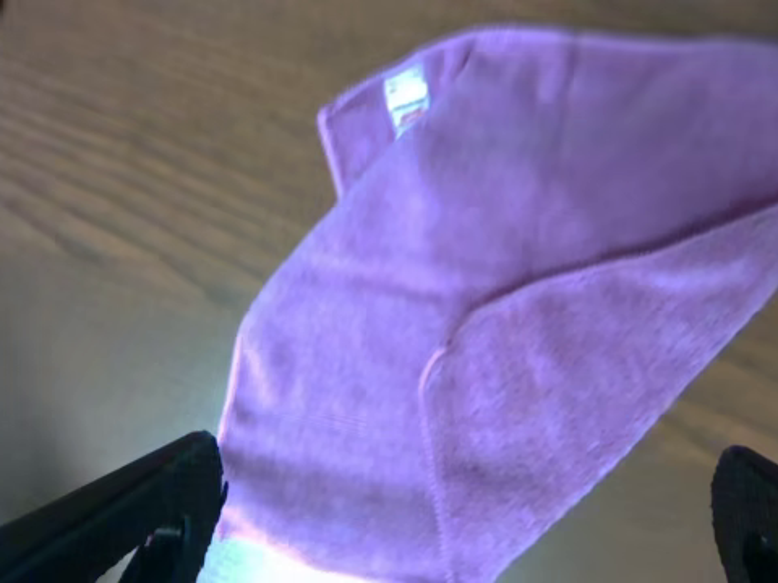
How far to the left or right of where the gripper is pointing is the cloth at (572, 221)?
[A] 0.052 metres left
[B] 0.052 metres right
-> B
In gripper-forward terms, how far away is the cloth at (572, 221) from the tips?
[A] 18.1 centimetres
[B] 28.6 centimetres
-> A
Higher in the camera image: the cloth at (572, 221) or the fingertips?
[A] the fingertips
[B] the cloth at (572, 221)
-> B
